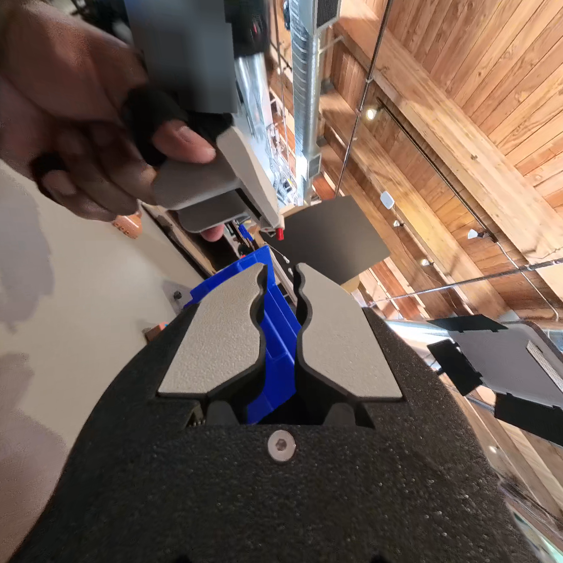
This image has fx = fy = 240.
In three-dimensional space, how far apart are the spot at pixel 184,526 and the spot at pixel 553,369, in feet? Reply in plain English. 2.3 ft or so.
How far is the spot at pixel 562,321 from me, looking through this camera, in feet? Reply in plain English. Close to 8.7 ft.
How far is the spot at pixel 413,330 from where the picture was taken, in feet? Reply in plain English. Depth: 15.1 ft.
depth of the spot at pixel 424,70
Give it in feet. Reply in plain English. The camera is 8.2 ft from the spot at pixel 424,70.
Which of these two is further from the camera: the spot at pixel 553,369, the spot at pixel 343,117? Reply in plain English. The more distant is the spot at pixel 343,117.
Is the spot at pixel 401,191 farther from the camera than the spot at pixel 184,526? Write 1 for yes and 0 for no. 1
